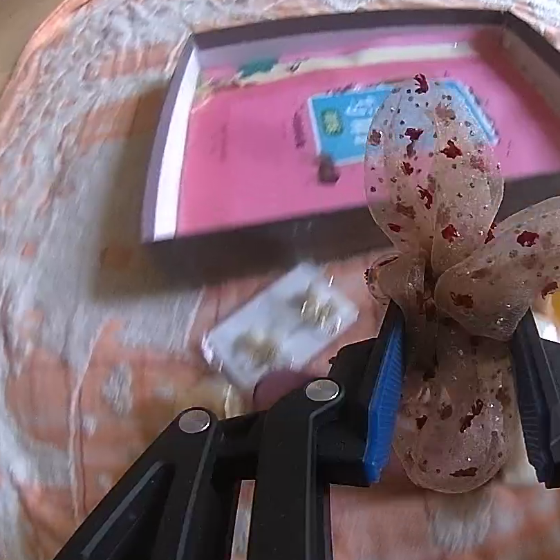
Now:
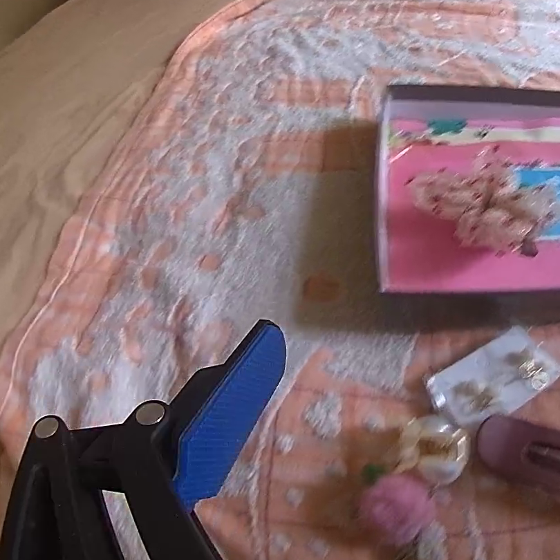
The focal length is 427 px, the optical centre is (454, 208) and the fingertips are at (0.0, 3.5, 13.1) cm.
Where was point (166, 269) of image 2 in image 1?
out of view
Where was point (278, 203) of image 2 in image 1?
[87, 176]
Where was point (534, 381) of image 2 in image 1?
[324, 325]
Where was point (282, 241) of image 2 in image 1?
[87, 213]
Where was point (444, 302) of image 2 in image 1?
[209, 244]
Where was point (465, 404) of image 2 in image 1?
[246, 360]
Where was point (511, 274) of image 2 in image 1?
[296, 204]
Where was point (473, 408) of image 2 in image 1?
[255, 365]
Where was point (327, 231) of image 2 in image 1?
[126, 194]
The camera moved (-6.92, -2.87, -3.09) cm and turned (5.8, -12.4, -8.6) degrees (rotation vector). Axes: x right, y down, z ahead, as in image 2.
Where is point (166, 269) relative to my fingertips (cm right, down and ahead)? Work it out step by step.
Match in image 1: out of view, so can't triangulate
Depth by eye ≈ 24.4 cm
Right of the camera ≈ -19.9 cm
Down from the camera ≈ 4.2 cm
Offset = (right, down, depth) − fingertips = (-19.9, 4.2, 24.4) − (0.0, 3.5, 13.1) = (-19.9, 0.7, 11.3) cm
Would the fingertips close on that exact spot? no
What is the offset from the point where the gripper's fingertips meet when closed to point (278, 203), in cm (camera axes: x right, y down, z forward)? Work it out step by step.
Match in image 1: (87, 176)
Lens distortion: too large to triangulate
Depth by eye ≈ 30.1 cm
Right of the camera ≈ -13.2 cm
Down from the camera ≈ -0.4 cm
Offset = (right, down, depth) − fingertips = (-13.2, -0.4, 30.1) − (0.0, 3.5, 13.1) = (-13.2, -3.9, 17.0) cm
Would the fingertips close on that exact spot? no
